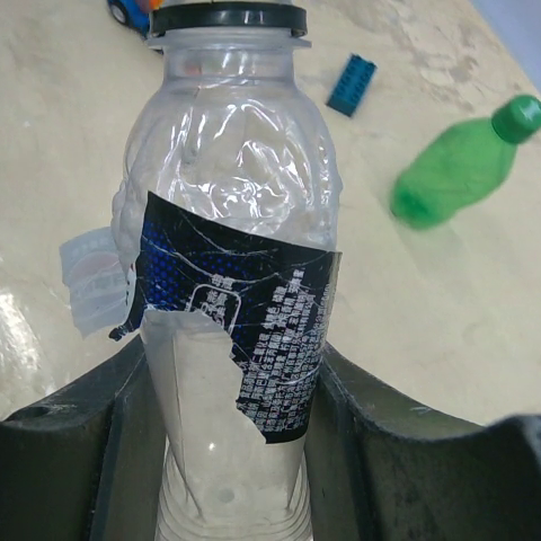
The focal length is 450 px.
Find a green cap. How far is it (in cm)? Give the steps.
Location: (521, 117)
Endpoints: (505, 103), (533, 133)
Size in the image = √((533 − 505)² + (133 − 103)²) = 41 px
Real size ≈ 2.8 cm
Distance = focal length × real size / size in the image = 450 × 2.8 / 41 = 30.7 cm
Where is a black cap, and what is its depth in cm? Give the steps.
Location: (203, 17)
Endpoints: (151, 19), (306, 19)
Size in the image = 306 − 151 = 155 px
Real size ≈ 2.8 cm
Distance = focal length × real size / size in the image = 450 × 2.8 / 155 = 8.1 cm
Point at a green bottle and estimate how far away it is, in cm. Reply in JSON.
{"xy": [467, 162], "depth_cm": 34.8}
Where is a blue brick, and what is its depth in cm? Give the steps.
Location: (351, 87)
Endpoints: (339, 79), (365, 92)
Size in the image = √((365 − 339)² + (92 − 79)²) = 29 px
Real size ≈ 3.0 cm
Distance = focal length × real size / size in the image = 450 × 3.0 / 29 = 46.6 cm
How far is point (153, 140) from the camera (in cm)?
7.9
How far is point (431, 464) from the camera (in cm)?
4.8
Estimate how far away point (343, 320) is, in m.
0.409
